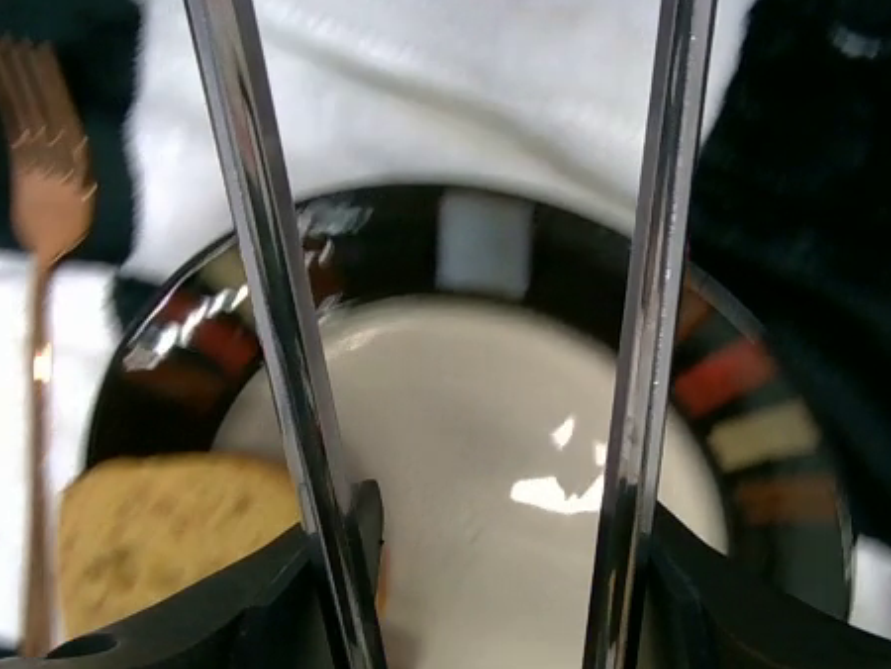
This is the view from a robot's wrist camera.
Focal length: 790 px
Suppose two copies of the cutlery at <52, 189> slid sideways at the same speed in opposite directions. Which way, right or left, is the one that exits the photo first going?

left

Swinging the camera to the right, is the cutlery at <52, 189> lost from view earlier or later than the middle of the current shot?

earlier

